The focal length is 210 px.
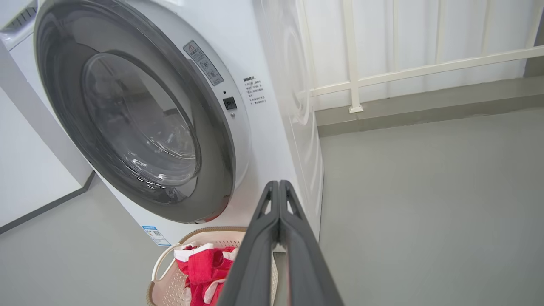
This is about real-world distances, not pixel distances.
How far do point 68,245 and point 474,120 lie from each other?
2164mm

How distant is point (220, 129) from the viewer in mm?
373

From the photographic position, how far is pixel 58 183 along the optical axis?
149.4 centimetres

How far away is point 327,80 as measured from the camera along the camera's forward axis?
1268 millimetres

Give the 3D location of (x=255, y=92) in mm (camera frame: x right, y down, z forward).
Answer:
(-30, -137, 365)

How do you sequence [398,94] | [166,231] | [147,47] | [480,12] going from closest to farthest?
[147,47] → [166,231] → [480,12] → [398,94]

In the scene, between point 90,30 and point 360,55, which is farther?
point 360,55

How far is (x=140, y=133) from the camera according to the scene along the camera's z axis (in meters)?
0.55

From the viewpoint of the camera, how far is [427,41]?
1.04 metres

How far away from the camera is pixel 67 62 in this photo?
393 millimetres

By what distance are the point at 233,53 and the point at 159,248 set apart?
2.672 feet

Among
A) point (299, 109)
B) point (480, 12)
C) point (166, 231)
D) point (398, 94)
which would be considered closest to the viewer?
point (299, 109)

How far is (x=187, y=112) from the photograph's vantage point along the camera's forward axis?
0.37 meters

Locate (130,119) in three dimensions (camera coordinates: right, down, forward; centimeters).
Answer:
(-36.7, -13.1, 53.2)

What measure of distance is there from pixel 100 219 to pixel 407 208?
152.8cm

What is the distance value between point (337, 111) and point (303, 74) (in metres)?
0.78

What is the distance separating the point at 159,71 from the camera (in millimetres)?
341

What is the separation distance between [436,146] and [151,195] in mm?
1122

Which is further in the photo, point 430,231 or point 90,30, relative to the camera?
point 430,231

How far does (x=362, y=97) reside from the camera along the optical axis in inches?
52.22

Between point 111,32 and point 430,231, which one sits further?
point 430,231

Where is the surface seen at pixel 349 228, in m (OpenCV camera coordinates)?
(0.250, 0.188, 0.673)

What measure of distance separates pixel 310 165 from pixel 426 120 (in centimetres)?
87.7
